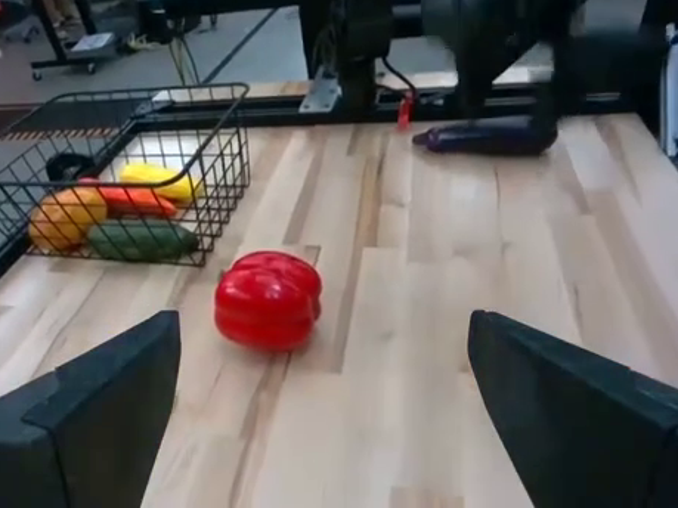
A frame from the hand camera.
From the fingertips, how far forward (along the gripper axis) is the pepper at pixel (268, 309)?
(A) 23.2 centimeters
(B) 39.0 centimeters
A
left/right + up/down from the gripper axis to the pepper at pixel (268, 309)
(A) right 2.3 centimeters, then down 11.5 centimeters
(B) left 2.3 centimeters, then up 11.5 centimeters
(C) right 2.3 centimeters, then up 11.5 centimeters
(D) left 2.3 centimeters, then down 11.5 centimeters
D
